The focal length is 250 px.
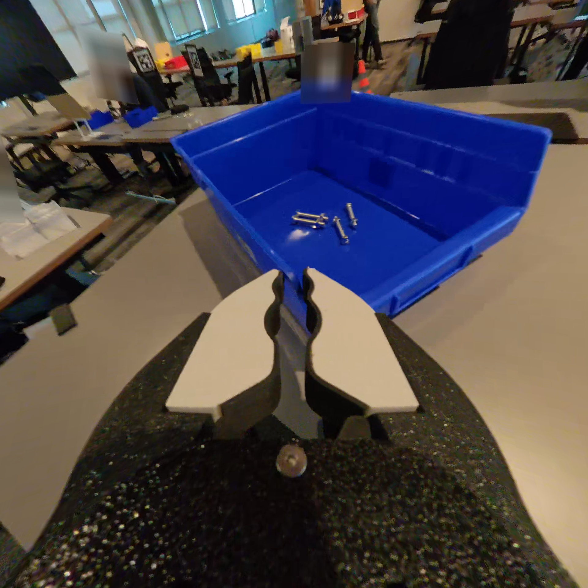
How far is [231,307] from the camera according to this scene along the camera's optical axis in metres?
0.099

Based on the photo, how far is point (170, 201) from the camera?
2.792 meters

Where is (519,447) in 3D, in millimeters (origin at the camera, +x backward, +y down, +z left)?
(-148, 92, -136)

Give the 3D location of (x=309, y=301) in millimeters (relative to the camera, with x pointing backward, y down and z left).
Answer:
(-104, 3, -7)

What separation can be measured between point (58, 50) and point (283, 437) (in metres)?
6.891

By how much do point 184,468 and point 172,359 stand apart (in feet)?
0.115

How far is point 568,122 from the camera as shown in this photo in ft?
1.203

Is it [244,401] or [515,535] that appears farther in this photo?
[244,401]

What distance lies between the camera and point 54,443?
0.635ft

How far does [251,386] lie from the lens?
0.069 meters

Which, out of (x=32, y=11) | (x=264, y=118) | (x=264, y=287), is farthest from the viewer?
(x=32, y=11)

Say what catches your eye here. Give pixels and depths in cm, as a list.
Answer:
- blue bin [462, 248]: 17.5 cm
- orange cone [364, 79]: 275.8 cm
- grey table [477, 366]: 18.0 cm

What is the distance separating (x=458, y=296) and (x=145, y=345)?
11.57 inches

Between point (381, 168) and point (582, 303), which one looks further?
point (381, 168)

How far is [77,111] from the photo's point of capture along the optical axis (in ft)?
8.078

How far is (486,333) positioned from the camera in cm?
19.4

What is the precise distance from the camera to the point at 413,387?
6.9 cm

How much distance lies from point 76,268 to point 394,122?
2.961 metres
